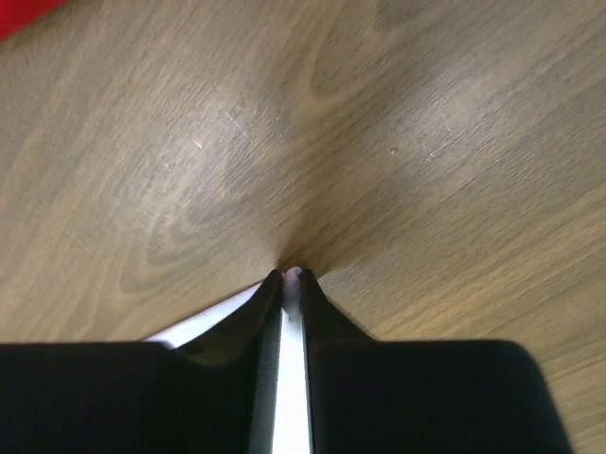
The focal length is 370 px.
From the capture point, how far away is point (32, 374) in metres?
0.033

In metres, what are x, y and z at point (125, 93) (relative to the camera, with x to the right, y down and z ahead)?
(-0.058, -0.044, 0.118)

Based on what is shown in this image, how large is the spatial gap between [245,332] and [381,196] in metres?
0.071

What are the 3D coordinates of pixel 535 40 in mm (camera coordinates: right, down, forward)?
(65, -54, 104)

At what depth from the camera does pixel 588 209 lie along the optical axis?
0.424ft

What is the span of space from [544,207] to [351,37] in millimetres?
89

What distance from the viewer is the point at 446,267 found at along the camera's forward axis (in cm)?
14.5

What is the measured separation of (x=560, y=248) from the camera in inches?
5.42

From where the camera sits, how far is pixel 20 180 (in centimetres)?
13.7

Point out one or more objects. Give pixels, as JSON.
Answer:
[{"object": "white cloth", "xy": [292, 378]}]

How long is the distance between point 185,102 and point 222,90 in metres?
0.013

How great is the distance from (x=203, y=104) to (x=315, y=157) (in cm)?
4.0

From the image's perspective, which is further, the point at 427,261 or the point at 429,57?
the point at 427,261

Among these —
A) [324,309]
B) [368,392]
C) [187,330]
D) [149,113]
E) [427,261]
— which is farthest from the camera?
[187,330]

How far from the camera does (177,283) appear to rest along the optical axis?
0.157m

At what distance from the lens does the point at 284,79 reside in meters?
0.114

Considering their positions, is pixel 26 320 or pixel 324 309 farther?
pixel 26 320

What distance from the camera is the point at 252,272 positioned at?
15.2cm
